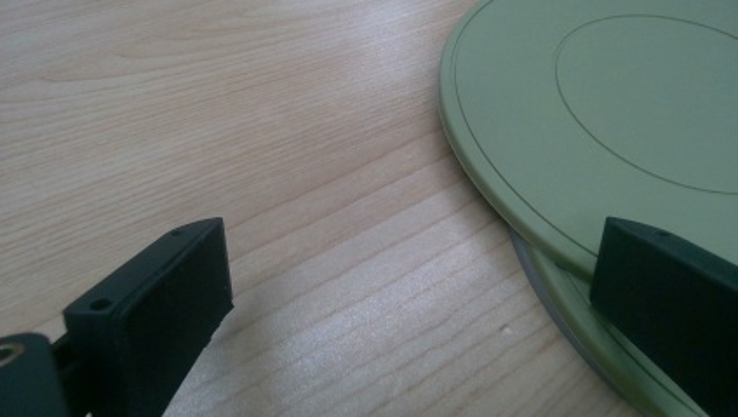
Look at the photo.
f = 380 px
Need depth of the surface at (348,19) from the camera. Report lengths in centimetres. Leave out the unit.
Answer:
17.1
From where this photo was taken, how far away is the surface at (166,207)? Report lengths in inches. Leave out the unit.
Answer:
4.8
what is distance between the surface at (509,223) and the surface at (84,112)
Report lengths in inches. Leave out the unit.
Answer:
6.2
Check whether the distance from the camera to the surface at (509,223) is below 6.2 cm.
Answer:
no
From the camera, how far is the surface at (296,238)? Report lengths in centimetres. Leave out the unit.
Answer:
11.7
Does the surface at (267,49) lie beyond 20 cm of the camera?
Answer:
no
